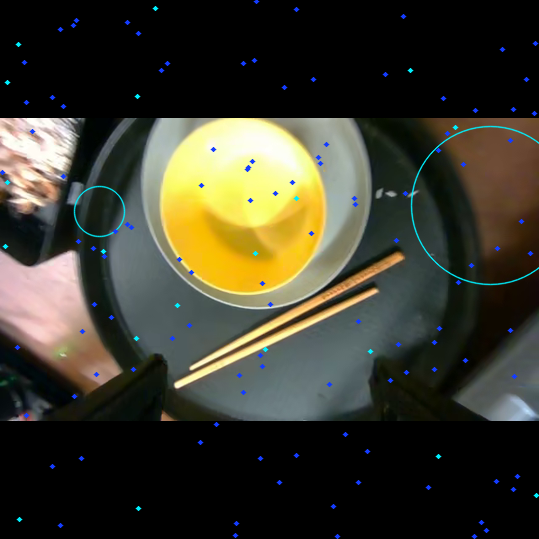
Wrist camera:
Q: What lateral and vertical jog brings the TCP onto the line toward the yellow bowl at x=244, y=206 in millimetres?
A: 20 mm to the left / 22 mm up
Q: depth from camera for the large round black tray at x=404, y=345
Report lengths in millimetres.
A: about 239 mm
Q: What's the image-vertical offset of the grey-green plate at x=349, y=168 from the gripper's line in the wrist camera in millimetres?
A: 55 mm up
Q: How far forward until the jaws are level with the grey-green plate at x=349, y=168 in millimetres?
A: about 138 mm
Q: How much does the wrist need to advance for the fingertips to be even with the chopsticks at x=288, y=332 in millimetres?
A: about 139 mm
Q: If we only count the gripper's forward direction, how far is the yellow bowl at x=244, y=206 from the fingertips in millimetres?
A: about 163 mm
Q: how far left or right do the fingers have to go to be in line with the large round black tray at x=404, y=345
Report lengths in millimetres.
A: 120 mm to the right
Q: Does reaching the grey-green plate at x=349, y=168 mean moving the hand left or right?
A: right
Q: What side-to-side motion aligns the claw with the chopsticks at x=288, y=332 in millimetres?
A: 19 mm to the right
